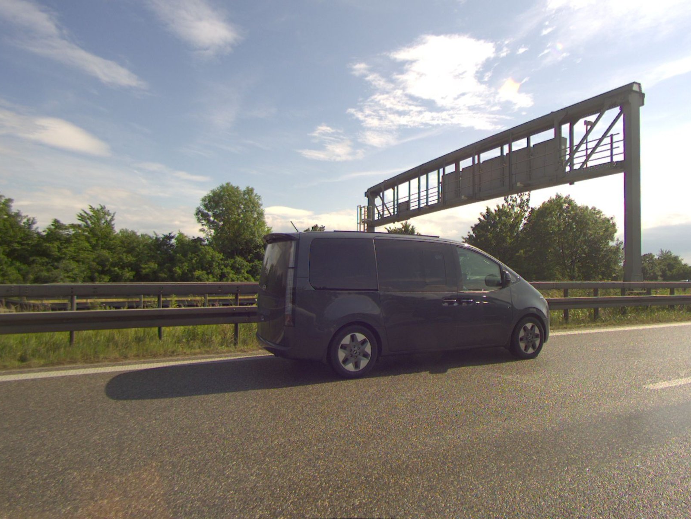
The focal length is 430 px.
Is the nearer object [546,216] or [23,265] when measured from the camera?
[23,265]

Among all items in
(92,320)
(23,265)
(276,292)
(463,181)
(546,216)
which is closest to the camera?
(276,292)

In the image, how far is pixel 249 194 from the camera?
35634 mm

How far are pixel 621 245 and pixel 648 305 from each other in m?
2.24

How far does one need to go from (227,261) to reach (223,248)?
210cm

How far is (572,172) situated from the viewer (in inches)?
658

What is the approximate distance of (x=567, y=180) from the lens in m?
17.9

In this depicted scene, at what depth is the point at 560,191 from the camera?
45.9 metres

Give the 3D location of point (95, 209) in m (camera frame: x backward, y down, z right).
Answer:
(-40.46, -4.44, -23.35)

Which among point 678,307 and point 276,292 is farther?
point 678,307

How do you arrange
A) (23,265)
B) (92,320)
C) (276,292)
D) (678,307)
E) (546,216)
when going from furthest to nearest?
(546,216) → (23,265) → (678,307) → (92,320) → (276,292)

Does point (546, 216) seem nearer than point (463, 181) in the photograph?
No

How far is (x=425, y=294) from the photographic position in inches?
247

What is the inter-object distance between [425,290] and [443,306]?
0.42 meters

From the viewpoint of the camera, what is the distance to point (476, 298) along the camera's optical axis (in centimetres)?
673

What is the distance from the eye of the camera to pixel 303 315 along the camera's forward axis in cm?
542

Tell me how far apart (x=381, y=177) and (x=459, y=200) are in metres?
8.21

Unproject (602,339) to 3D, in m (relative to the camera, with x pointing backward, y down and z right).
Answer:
(-8.64, 1.60, 5.32)

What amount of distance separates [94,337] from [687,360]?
32.5 ft

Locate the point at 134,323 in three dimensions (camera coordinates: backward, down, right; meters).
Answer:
(-7.21, 1.03, -3.53)

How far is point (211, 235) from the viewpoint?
35.1 metres

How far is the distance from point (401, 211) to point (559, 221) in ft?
79.3

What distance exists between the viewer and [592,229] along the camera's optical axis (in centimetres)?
4335
